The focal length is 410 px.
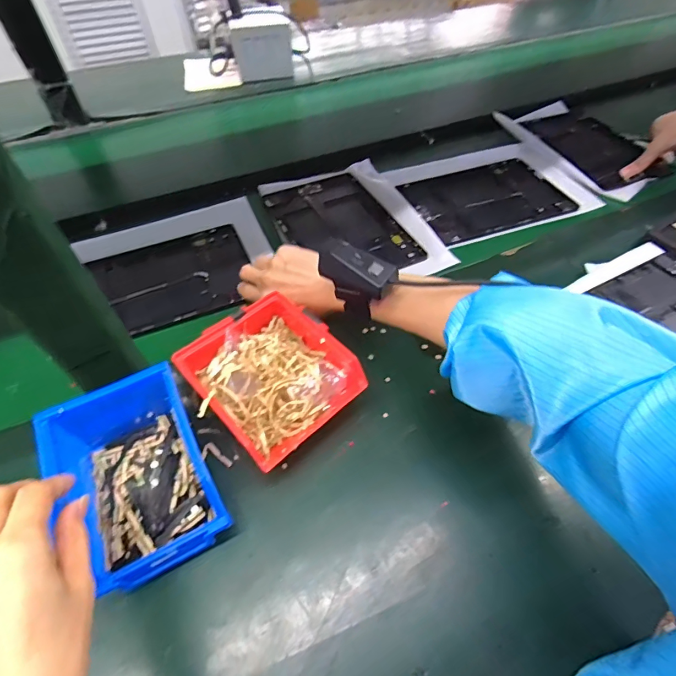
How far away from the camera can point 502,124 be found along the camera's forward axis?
2.406 ft

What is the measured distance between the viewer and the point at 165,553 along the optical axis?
0.306 metres

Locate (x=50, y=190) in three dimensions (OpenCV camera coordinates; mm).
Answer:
(-578, -296, 828)

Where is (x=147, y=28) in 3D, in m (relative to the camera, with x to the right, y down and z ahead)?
(-1.000, -1.624, 2.157)

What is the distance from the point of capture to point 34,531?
0.201 meters

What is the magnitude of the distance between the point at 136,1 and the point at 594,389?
8.994ft

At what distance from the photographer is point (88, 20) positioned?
2.034 metres

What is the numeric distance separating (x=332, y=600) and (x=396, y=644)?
5.3 cm

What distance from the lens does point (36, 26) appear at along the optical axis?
67.8 centimetres

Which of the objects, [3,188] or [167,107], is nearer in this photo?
[3,188]

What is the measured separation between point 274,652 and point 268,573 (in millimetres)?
51

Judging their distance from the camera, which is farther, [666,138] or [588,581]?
[666,138]

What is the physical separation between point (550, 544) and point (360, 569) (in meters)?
0.170

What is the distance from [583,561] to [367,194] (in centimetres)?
53.2

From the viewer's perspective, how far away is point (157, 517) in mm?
330

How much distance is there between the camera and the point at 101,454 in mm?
369

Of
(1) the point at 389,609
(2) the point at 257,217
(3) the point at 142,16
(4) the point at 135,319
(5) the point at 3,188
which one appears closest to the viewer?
(5) the point at 3,188

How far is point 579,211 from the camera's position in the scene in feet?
2.013

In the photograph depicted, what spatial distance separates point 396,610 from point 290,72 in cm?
103.6

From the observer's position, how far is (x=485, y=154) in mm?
734

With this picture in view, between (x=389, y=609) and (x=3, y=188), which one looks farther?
(x=389, y=609)

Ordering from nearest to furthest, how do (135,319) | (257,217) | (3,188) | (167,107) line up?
(3,188), (135,319), (257,217), (167,107)

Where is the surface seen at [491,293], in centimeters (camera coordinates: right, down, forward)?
(11.3, -3.3, 30.2)
